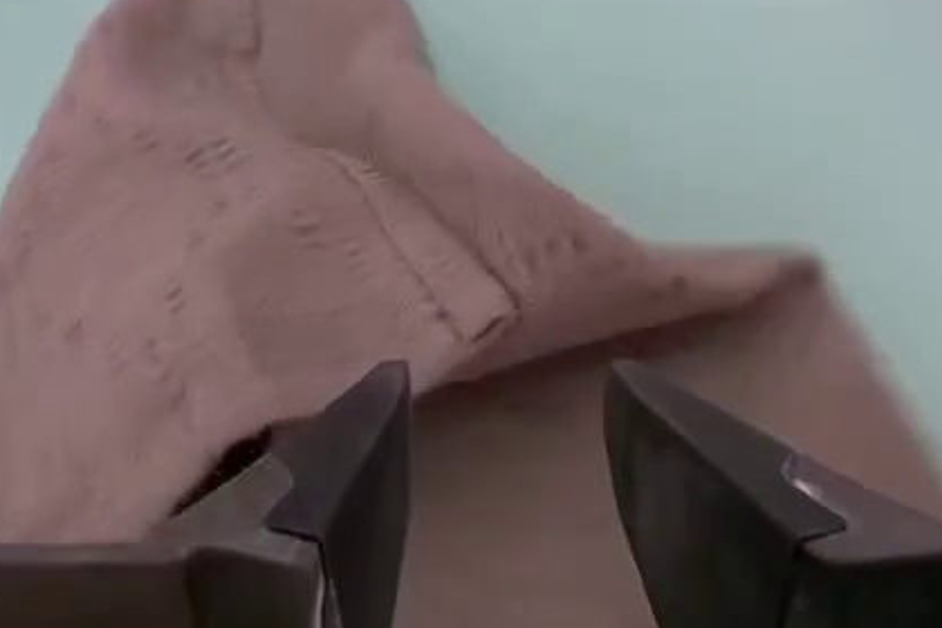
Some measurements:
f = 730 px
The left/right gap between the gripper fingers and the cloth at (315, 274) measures 0.047 meters left.
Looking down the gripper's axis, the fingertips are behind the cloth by 0.105 meters.
